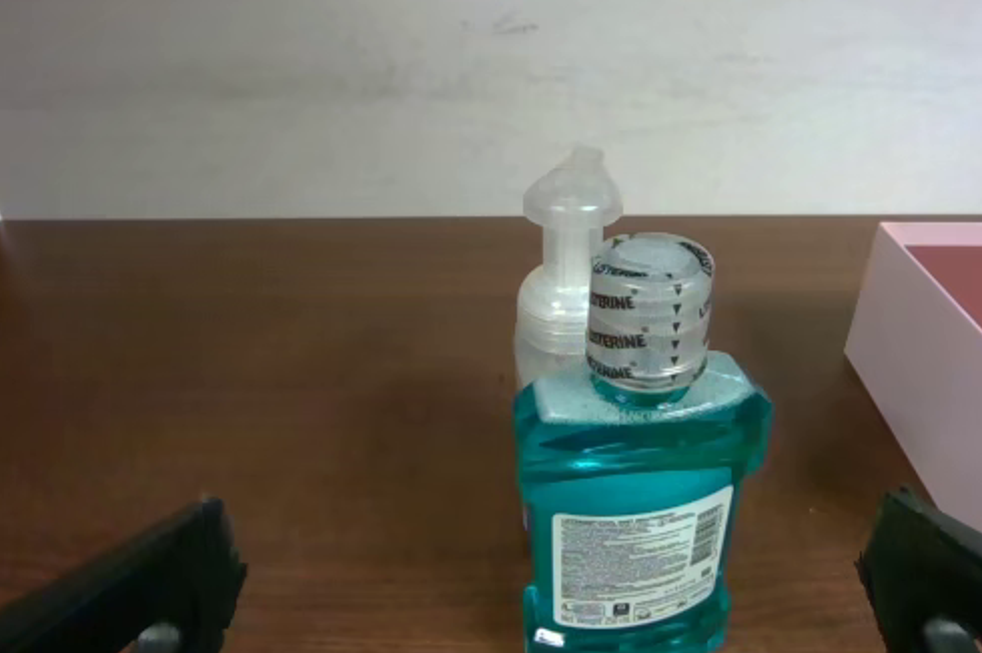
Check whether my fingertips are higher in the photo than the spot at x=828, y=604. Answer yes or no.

yes

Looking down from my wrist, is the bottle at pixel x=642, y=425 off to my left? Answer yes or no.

no

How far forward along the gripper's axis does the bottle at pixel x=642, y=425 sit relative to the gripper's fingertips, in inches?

2.8 inches

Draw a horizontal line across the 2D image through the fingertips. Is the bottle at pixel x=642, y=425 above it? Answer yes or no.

yes

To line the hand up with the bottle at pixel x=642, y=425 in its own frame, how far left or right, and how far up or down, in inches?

0.9 inches right, 1.4 inches down

